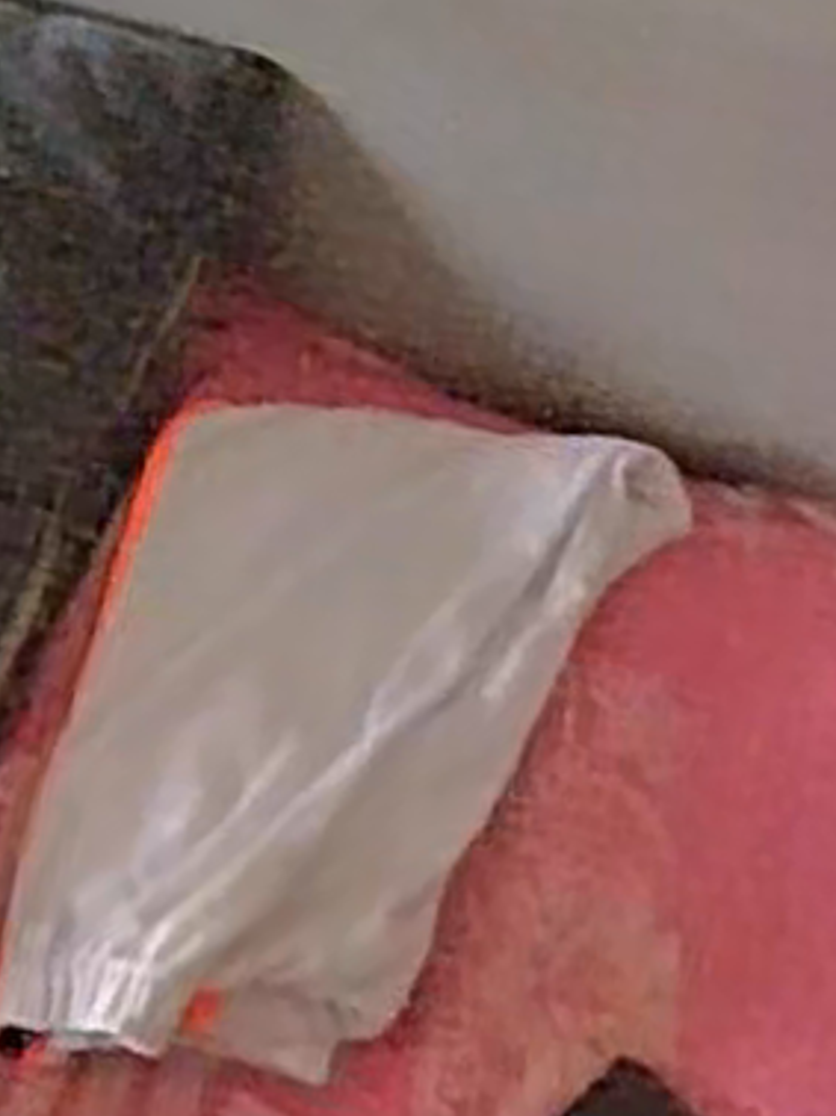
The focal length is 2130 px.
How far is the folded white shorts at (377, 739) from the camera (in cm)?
96.1
